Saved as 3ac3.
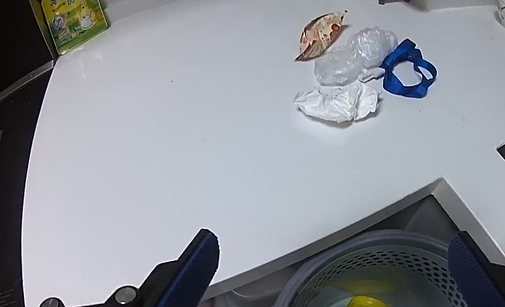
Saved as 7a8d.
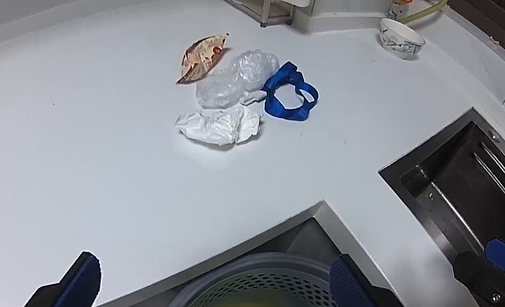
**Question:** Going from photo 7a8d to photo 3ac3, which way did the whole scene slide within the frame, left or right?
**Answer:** Right

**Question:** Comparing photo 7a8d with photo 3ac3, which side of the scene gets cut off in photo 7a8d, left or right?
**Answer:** Left

